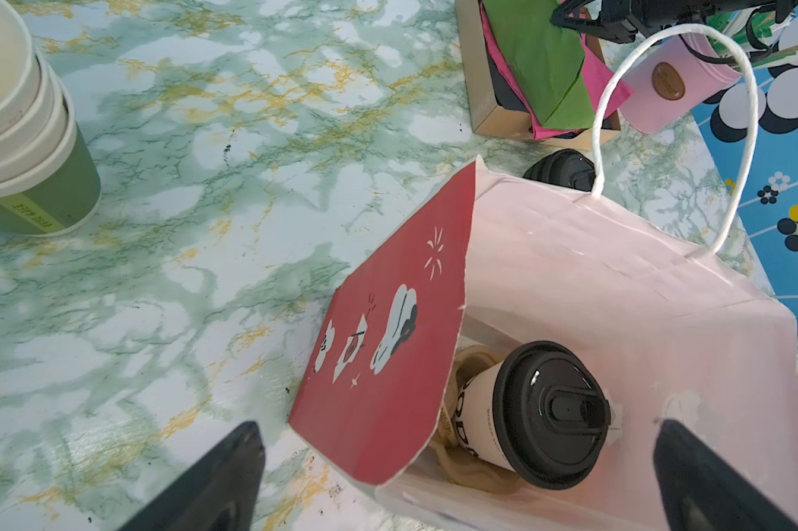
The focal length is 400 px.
Operator: how far in front of the tool tip is the takeout coffee at pixel (534, 418), along the approach
Report lengths in cm. Answer in JSON.
Robot: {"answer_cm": 11.4}
Operator: So is the takeout coffee at pixel (534, 418) left of the fingers, or right of them? Answer in JSON.
Robot: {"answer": "right"}
